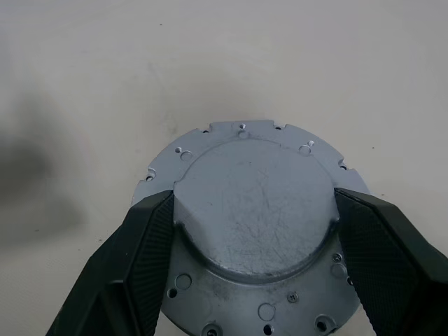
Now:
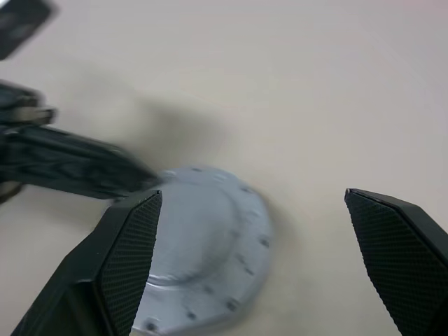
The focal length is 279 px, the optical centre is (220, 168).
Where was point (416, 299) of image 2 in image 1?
on the gripper
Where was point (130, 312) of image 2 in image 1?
on the gripper
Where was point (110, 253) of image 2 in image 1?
on the gripper
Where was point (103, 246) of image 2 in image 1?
on the gripper
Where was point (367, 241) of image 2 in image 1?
on the gripper
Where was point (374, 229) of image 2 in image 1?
on the gripper
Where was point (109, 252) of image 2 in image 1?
on the gripper
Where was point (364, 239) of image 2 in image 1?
on the gripper
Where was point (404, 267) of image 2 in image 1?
on the gripper
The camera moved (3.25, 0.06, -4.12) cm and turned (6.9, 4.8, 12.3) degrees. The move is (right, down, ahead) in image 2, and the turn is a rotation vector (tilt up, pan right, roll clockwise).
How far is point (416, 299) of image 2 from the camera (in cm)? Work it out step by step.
Match in image 1: it moves with the camera, so can't triangulate
Depth by eye ~ 6.5 cm
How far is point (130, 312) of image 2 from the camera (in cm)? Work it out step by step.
Match in image 1: it moves with the camera, so can't triangulate
Depth by eye ~ 6.9 cm
